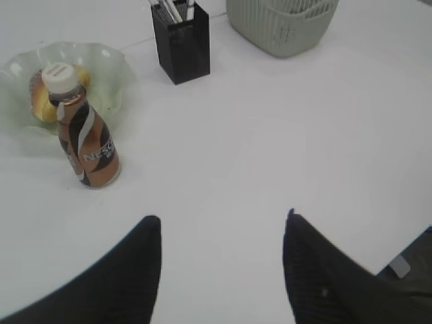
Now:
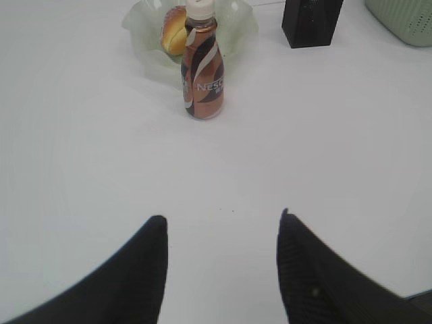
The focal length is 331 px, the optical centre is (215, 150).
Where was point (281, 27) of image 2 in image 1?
[159, 64]
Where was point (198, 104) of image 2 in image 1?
[92, 174]
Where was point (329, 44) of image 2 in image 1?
[209, 72]
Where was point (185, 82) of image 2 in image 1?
[69, 156]
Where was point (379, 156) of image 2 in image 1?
[282, 172]
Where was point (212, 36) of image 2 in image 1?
[85, 103]
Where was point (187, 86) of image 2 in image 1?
[73, 159]
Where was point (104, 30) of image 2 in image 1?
out of view
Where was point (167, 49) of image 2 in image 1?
[41, 119]
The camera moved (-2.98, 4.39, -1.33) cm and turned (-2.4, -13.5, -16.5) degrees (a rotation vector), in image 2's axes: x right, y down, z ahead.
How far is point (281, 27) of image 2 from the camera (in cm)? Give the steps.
In image 1: (159, 64)
Lens distortion: small
Corrected for the turn = (159, 64) rotated by (2.4, 13.5, 16.5) degrees = (265, 48)
Disparity in y = 48 - 27 = 21 px
Pixels from centre = 48 - 150 = -102 px
Depth = (focal length * move down - pixels from centre * move ahead) / disparity = (331 * 4.39 - (-102) * (-1.33)) / 21 = (1453.09 - 135.66) / 21 = 1317.43 / 21 = 62.7 cm
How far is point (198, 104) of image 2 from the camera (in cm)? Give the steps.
In image 1: (92, 174)
Lens distortion: small
Corrected for the turn = (92, 174) rotated by (2.4, 13.5, 16.5) degrees = (174, 136)
Disparity in y = 136 - 104 = 32 px
Pixels from centre = 136 - 150 = -14 px
Depth = (focal length * move down - pixels from centre * move ahead) / disparity = (331 * 4.39 - (-14) * (-1.33)) / 32 = (1453.09 - 18.62) / 32 = 1434.47 / 32 = 44.8 cm
